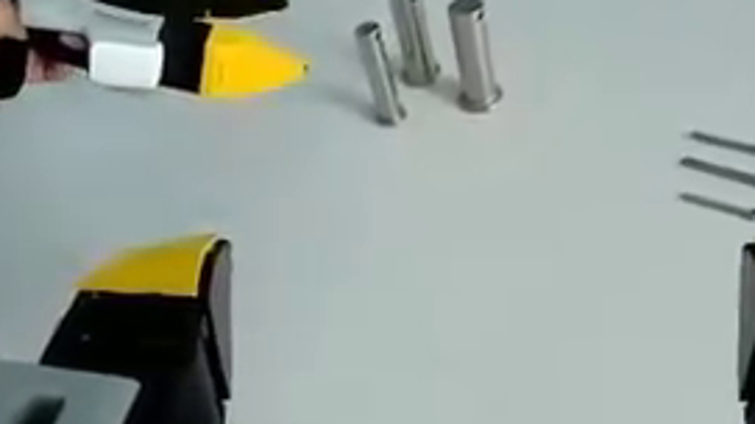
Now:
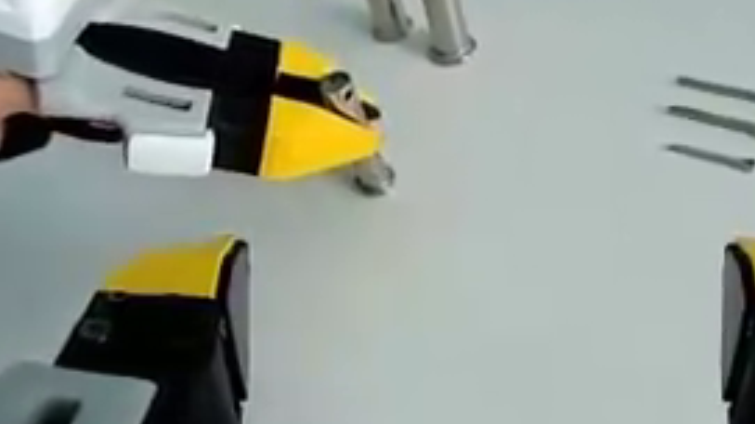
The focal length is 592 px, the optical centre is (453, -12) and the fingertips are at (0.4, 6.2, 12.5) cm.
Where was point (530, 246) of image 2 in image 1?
[549, 284]
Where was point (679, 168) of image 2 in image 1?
[690, 217]
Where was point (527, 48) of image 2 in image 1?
[550, 99]
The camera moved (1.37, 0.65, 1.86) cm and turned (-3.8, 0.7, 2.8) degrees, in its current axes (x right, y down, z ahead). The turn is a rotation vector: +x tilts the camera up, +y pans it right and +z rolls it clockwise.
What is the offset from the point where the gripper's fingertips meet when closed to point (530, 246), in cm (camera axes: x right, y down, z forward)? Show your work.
Same point in image 1: (549, 284)
Lens distortion: too large to triangulate
Depth by eye ≈ 21.2 cm
Right of the camera ≈ 3.0 cm
Down from the camera ≈ 10.0 cm
Offset = (right, down, depth) - fingertips = (3.0, 10.0, 21.2) - (0.4, 6.2, 12.5) = (2.6, 3.8, 8.7) cm
Would closing now pinch that exact spot? no
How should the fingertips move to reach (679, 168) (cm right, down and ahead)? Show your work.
Same point in image 1: (690, 217)
Lens distortion: too large to triangulate
Depth by eye ≈ 22.8 cm
Right of the camera ≈ 9.5 cm
Down from the camera ≈ 7.6 cm
Offset = (right, down, depth) - fingertips = (9.5, 7.6, 22.8) - (0.4, 6.2, 12.5) = (9.1, 1.4, 10.3) cm
Would closing now pinch that exact spot? no
